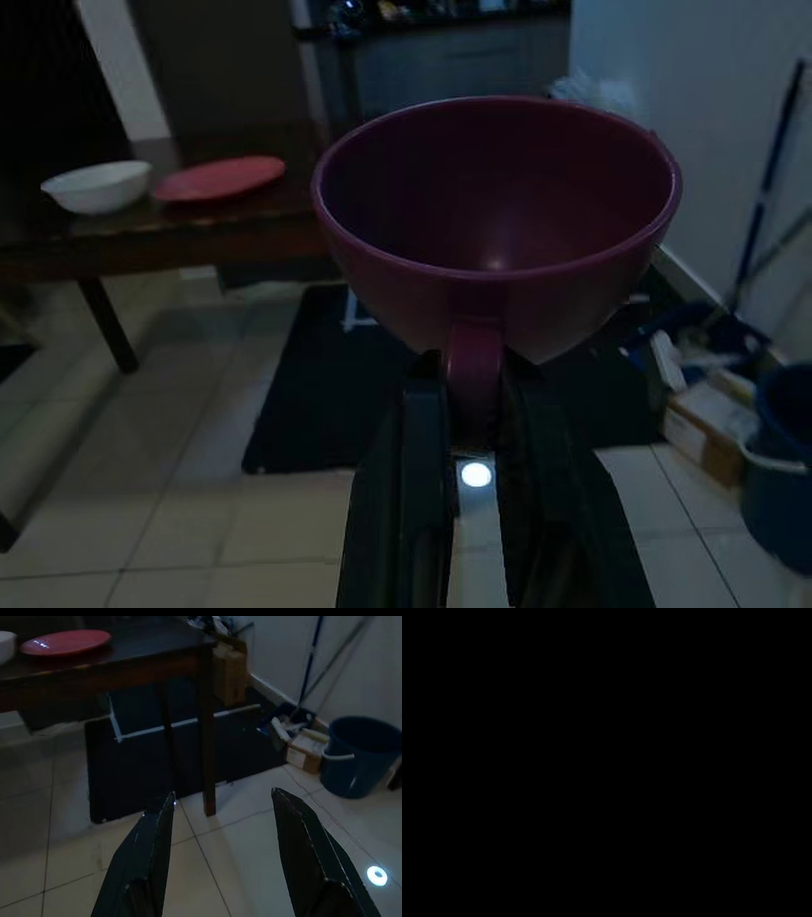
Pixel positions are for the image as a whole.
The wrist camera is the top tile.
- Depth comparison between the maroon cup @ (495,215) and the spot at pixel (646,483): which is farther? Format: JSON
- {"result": "spot at pixel (646,483)"}
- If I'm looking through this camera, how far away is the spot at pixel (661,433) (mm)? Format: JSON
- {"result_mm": 1079}
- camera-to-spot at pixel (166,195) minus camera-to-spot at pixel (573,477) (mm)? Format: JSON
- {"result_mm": 695}
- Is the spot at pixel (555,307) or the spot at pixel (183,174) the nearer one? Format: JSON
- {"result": "spot at pixel (555,307)"}
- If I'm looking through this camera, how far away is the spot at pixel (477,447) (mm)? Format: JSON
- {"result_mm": 96}
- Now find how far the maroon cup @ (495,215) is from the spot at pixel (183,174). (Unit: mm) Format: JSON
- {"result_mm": 794}
